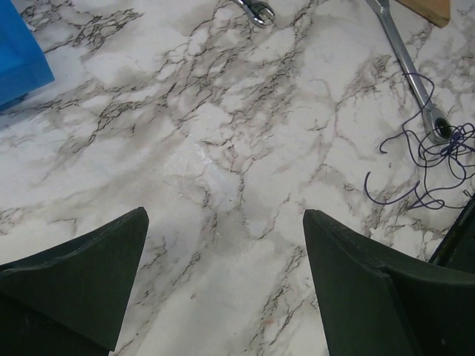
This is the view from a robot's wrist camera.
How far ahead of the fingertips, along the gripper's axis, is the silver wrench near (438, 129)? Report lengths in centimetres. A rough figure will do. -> around 20 centimetres
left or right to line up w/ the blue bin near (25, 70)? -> left
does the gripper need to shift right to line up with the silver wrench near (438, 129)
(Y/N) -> Y
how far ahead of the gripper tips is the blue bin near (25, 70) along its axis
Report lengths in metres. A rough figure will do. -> around 0.08 metres
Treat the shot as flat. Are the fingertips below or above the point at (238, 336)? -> above
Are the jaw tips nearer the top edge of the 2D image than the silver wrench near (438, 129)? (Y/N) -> N
